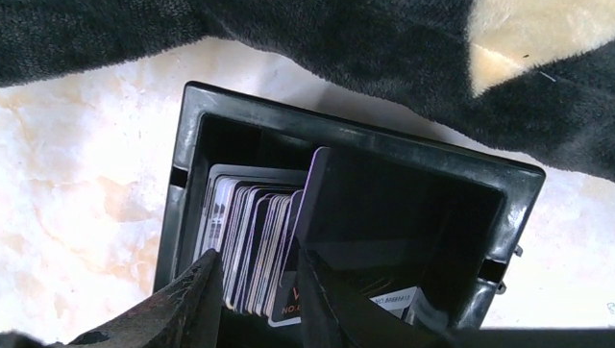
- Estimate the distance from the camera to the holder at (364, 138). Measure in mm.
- 139 mm, roughly.
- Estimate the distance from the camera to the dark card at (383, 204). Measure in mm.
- 165 mm, roughly.
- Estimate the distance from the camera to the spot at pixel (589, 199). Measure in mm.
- 201 mm, roughly.
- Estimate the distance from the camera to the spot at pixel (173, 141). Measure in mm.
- 234 mm, roughly.
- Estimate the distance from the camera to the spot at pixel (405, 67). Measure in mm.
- 146 mm, roughly.
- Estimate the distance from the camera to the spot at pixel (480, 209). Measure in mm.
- 153 mm, roughly.
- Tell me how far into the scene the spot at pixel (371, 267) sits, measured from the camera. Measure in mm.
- Approximately 173 mm.
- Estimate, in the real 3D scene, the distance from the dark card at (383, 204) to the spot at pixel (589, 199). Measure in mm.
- Straight line: 106 mm.
